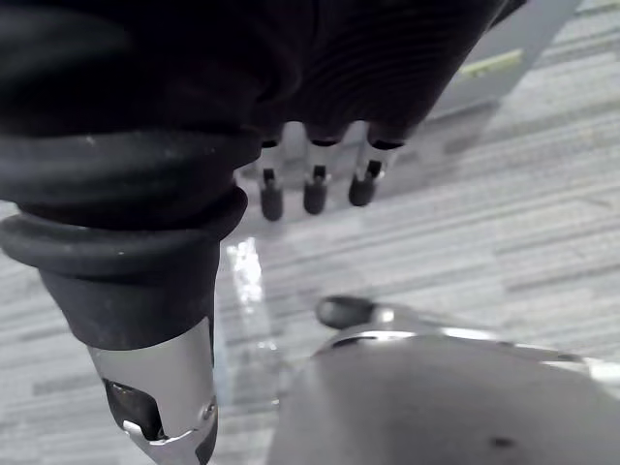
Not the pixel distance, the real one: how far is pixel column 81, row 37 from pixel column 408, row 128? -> about 9.2 cm
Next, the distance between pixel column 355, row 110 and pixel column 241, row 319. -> about 57.2 cm
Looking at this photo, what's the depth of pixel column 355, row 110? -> about 8.7 cm
